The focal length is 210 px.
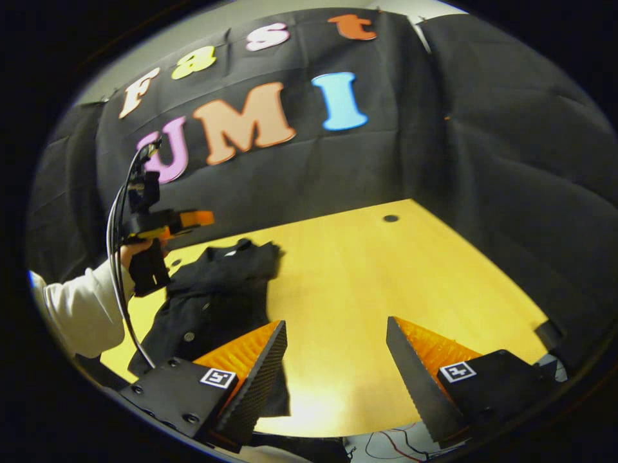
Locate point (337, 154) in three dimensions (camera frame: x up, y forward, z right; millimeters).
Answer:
(333, 744, 99)

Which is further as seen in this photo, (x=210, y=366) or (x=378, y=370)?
(x=378, y=370)

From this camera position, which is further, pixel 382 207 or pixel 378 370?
pixel 382 207

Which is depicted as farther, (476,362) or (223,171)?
(223,171)

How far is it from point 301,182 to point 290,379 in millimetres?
714

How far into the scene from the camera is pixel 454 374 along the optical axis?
5.2 centimetres

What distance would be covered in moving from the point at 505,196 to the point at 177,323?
1.15 metres

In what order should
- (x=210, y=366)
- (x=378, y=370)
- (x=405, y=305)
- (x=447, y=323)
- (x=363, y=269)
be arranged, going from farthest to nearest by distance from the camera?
(x=363, y=269), (x=405, y=305), (x=447, y=323), (x=378, y=370), (x=210, y=366)

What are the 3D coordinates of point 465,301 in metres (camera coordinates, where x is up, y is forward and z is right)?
(-0.138, 0.287, 0.284)

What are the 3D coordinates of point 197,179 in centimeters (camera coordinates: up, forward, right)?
(25.1, 75.6, -45.6)

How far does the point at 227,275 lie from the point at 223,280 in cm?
2.3

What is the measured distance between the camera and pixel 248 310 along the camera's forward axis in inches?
15.89

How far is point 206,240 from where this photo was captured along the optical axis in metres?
0.87

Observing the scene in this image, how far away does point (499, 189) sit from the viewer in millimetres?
563

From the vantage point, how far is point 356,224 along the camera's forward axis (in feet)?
2.27

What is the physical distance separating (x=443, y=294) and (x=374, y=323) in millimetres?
149

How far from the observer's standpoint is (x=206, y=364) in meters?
0.08

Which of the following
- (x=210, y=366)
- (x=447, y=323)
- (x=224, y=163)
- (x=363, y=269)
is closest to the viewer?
(x=210, y=366)

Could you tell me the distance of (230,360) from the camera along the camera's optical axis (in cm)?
8.7

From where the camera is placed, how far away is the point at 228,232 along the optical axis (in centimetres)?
86.0

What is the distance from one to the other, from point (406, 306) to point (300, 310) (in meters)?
0.20

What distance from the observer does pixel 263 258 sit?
0.57 meters

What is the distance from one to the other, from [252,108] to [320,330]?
0.83 m
